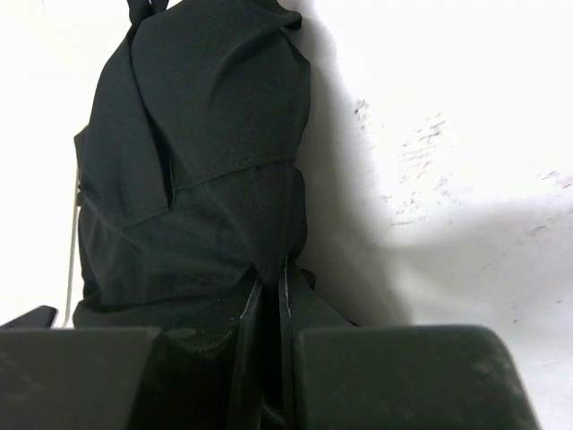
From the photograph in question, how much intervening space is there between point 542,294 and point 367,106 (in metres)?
0.09

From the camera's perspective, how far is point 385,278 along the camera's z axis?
165mm

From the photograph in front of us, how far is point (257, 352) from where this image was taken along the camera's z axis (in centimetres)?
10.0

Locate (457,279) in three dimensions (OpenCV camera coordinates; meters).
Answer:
(0.066, 0.024, 0.138)

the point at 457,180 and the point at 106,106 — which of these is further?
the point at 106,106

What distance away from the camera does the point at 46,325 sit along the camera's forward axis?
0.851ft

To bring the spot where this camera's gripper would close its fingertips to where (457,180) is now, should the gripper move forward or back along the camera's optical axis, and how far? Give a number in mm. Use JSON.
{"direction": "back", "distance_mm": 25}

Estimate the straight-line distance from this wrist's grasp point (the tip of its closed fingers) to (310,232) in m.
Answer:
0.05

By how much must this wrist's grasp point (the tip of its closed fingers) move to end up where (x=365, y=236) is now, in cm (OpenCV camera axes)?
(4.1, -1.1, 1.6)

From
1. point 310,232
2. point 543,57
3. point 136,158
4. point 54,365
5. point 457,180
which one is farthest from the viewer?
point 310,232

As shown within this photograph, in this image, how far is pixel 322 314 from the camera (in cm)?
8.4

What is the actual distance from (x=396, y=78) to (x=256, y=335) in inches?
3.97

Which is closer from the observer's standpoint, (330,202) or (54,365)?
(54,365)

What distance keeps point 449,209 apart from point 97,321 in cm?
17.9

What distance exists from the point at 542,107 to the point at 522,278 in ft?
0.18

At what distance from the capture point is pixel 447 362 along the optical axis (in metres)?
0.03

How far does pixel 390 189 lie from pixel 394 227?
1.7cm

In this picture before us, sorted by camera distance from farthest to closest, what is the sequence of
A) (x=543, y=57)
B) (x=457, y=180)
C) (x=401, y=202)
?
(x=401, y=202)
(x=457, y=180)
(x=543, y=57)

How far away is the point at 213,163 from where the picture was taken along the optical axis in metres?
0.14

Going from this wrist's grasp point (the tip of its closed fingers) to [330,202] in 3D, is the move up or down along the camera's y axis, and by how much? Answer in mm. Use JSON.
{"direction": "up", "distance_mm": 26}

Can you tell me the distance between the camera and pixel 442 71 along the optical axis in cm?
11.6

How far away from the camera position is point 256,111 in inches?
5.65

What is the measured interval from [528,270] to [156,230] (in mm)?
154

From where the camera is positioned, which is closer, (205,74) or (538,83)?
(538,83)

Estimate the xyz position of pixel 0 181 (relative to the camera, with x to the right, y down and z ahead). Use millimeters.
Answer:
(-586, -74, 712)

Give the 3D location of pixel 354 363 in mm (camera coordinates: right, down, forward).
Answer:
(6, 13, 31)

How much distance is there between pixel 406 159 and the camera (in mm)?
136
